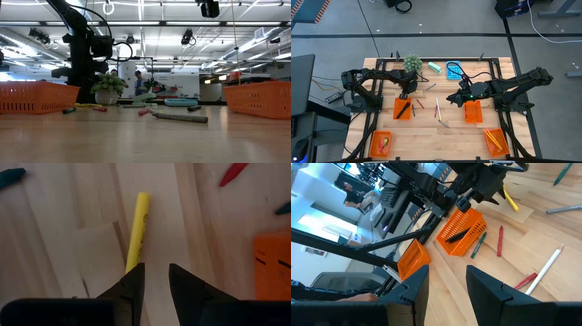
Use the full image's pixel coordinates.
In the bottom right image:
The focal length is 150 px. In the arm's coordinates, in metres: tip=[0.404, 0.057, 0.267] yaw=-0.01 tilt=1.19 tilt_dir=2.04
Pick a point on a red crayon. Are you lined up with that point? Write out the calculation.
Red crayon: pixel (500, 241)
Going straight down, the gripper lands at: (558, 314)
Offset right in the picture ~ -0.053 m
Offset up in the picture ~ 0.183 m
Picture right, in the arm's axes = (cos(yaw), sin(yaw)) = (cos(-0.01), sin(-0.01)) = (1.000, -0.010)
Picture up, in the arm's axes = (-sin(yaw), cos(yaw)) = (0.010, 1.000)
Move = offset right * picture right + offset up * picture up = -0.053 * (1.000, -0.010) + 0.183 * (0.010, 1.000) = (-0.051, 0.184) m
Goal = tip + move = (0.404, 0.057) + (-0.051, 0.184) = (0.353, 0.241) m
Distance to move = sqrt((-0.051)**2 + 0.184**2) = 0.191 m
Lined up (within 0.02 m)? 0.191 >= 0.02, so no
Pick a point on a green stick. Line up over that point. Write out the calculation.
Green stick: pixel (478, 245)
Going straight down, the gripper lands at: (558, 314)
Offset right in the picture ~ -0.117 m
Offset up in the picture ~ 0.201 m
Picture right, in the arm's axes = (cos(yaw), sin(yaw)) = (cos(-0.01), sin(-0.01)) = (1.000, -0.010)
Picture up, in the arm's axes = (-sin(yaw), cos(yaw)) = (0.010, 1.000)
Move = offset right * picture right + offset up * picture up = -0.117 * (1.000, -0.010) + 0.201 * (0.010, 1.000) = (-0.115, 0.202) m
Goal = tip + move = (0.404, 0.057) + (-0.115, 0.202) = (0.289, 0.259) m
Distance to move = sqrt((-0.115)**2 + 0.202**2) = 0.232 m
Lined up to begin with (within 0.02 m)? 0.232 >= 0.02, so no
